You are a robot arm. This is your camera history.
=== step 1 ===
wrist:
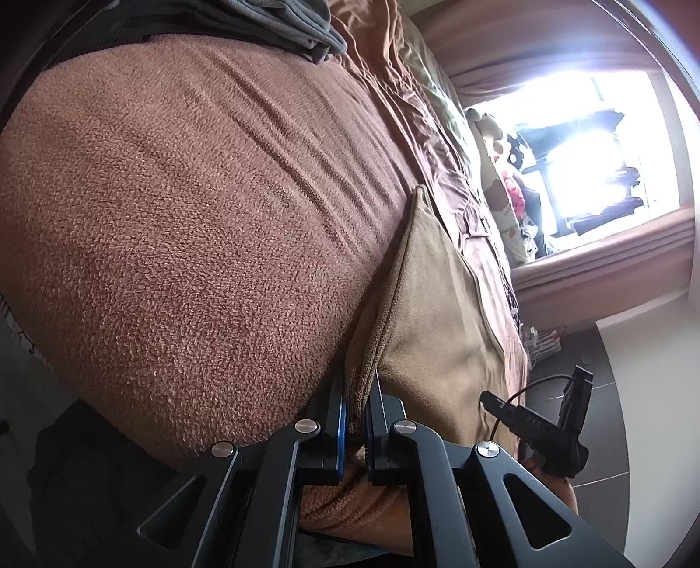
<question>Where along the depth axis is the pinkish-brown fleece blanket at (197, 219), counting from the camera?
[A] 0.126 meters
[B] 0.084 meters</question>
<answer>[B]</answer>
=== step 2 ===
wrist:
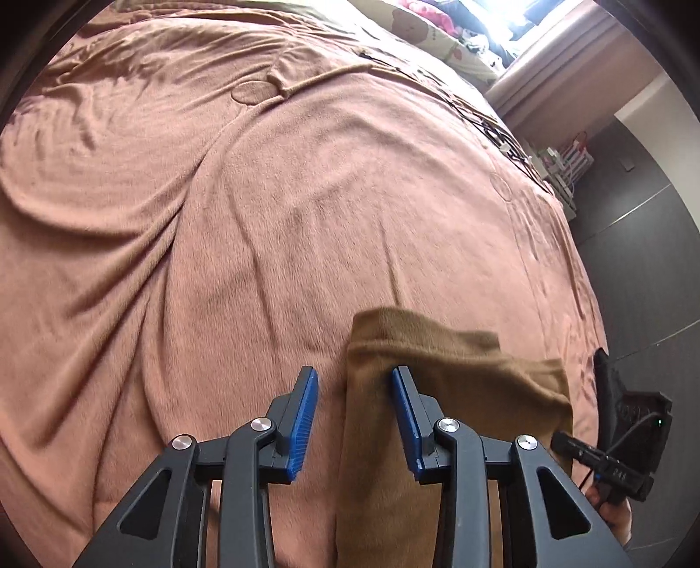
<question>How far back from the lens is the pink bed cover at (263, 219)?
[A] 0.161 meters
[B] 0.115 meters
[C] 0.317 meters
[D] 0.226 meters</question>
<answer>[A]</answer>
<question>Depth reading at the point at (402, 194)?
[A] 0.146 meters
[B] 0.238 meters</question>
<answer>[B]</answer>
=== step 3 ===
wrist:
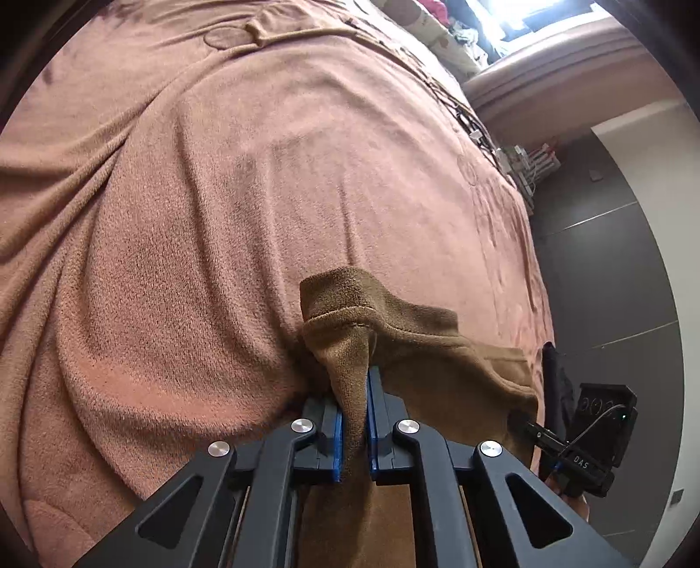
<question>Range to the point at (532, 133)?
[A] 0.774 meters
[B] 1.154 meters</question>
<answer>[B]</answer>
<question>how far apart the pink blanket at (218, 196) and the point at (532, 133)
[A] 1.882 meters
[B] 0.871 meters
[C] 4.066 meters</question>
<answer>[A]</answer>
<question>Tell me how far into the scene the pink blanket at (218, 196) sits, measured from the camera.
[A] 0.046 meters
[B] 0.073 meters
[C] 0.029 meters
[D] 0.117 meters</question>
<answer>[D]</answer>
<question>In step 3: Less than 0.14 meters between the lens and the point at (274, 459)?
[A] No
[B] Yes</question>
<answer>[B]</answer>
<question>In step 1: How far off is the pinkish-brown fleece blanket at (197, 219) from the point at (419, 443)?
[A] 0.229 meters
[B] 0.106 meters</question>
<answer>[B]</answer>
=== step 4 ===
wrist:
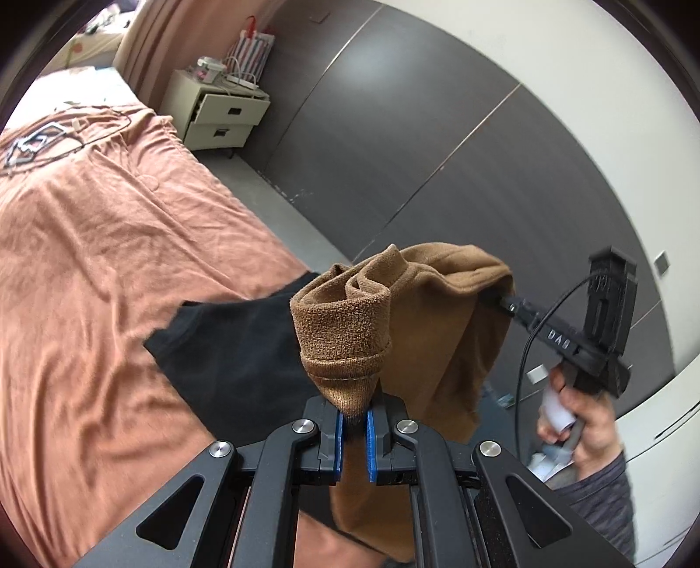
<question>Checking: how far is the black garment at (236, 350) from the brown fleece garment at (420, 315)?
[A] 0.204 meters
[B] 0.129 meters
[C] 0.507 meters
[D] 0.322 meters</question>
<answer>[A]</answer>
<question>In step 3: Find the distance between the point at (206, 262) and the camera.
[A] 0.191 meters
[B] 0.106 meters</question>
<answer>[B]</answer>
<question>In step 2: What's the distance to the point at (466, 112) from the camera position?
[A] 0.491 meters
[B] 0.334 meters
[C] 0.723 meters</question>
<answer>[A]</answer>
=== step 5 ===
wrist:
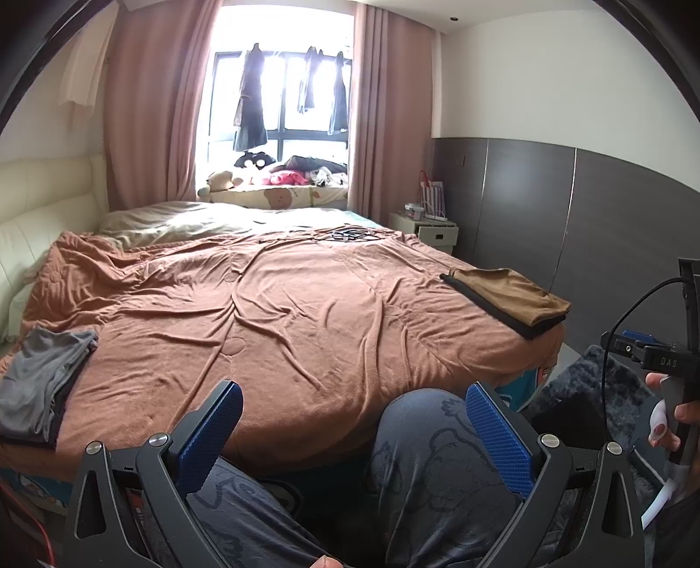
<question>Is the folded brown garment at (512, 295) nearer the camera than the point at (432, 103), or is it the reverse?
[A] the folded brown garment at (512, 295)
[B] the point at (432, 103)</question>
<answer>[A]</answer>
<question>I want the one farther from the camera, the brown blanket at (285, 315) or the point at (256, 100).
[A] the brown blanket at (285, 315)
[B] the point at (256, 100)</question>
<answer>[B]</answer>
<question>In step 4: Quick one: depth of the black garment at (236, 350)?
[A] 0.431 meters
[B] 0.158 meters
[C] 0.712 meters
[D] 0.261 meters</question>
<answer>[D]</answer>
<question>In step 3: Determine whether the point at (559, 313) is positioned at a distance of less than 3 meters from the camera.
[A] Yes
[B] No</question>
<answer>[A]</answer>
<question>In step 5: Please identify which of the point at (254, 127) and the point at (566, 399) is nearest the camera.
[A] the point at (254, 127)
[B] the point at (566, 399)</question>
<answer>[B]</answer>
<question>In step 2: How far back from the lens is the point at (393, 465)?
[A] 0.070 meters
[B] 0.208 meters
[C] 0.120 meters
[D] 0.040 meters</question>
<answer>[C]</answer>
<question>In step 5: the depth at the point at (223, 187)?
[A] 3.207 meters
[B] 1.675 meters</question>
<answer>[B]</answer>
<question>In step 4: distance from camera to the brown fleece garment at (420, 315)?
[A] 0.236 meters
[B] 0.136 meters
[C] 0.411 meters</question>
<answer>[B]</answer>
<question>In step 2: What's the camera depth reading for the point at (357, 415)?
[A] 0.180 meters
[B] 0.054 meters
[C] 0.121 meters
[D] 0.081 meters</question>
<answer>[C]</answer>
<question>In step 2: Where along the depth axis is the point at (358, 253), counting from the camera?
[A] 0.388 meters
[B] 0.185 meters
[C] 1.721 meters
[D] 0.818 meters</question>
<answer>[B]</answer>
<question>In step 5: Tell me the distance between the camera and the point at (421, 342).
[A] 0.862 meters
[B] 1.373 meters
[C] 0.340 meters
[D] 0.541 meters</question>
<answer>[D]</answer>
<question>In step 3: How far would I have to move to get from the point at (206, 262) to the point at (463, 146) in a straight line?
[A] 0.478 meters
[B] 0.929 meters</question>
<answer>[A]</answer>
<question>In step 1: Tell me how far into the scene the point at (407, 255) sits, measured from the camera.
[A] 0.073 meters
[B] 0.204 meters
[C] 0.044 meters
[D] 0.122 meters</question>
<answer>[B]</answer>
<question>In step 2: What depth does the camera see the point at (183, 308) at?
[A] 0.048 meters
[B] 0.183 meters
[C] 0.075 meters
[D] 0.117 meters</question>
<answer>[D]</answer>
